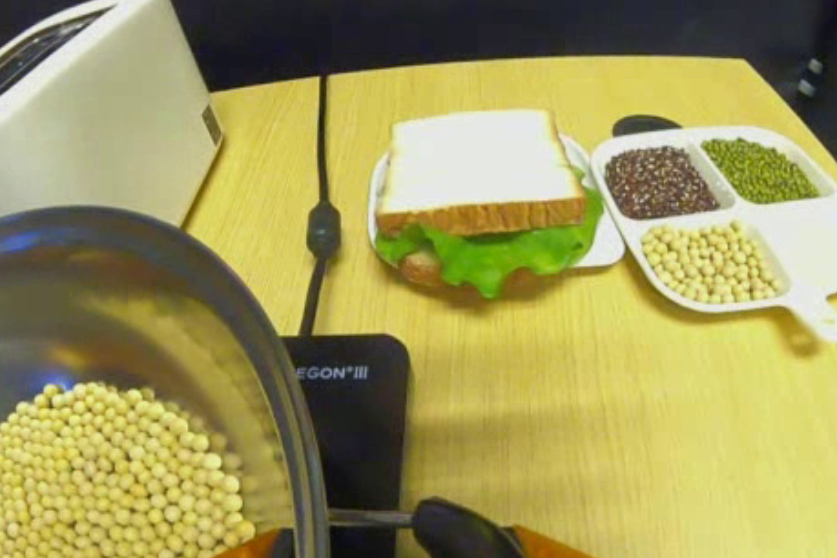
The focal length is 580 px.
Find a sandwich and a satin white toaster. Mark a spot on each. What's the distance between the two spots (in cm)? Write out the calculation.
Sandwich: at (484, 210), depth ≈ 26.4 cm
Satin white toaster: at (77, 123), depth ≈ 25.8 cm
Gap in the image plane ≈ 21.2 cm
Depth gap = 26.4 - 25.8 = 0.6 cm
Total distance = √(gap in the image plane² + depth gap²) = √(21.2² + 0.6²) = 21.2 cm
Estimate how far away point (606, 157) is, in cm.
33.5
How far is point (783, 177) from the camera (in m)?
0.29
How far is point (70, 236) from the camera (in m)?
0.18
